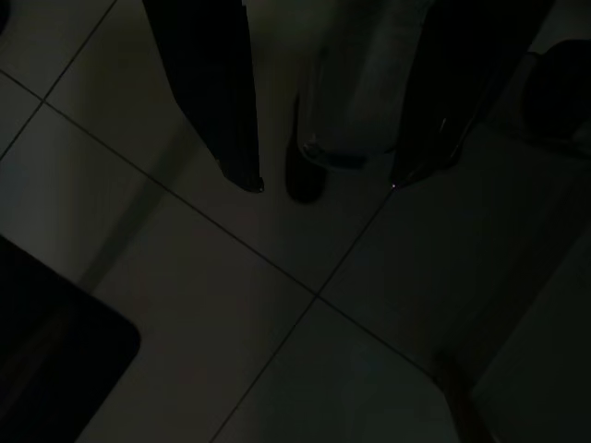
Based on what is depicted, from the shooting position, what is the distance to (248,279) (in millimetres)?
667

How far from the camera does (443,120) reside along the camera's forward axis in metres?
0.079

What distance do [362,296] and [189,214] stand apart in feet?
1.138

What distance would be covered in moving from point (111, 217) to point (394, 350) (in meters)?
0.571

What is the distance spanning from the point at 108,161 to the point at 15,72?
0.227 meters

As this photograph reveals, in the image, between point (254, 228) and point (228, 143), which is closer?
point (228, 143)

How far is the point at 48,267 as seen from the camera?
0.654m

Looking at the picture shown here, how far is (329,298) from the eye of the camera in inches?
26.48

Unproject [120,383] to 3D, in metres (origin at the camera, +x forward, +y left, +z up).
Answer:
(0.674, 0.324, -0.289)

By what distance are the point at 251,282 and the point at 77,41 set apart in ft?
1.735

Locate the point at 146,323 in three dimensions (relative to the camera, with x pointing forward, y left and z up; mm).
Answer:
(669, 272, -176)

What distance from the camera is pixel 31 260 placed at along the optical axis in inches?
25.66

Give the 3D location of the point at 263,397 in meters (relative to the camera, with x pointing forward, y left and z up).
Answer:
(0.685, 0.059, -0.319)

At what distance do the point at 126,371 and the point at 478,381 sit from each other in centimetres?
60.9

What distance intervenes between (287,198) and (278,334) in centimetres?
25.0

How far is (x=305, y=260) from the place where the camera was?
0.667 m

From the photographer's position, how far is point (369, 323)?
2.216 feet

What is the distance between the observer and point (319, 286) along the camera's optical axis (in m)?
0.670

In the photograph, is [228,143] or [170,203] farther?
[170,203]

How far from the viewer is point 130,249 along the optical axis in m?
0.657
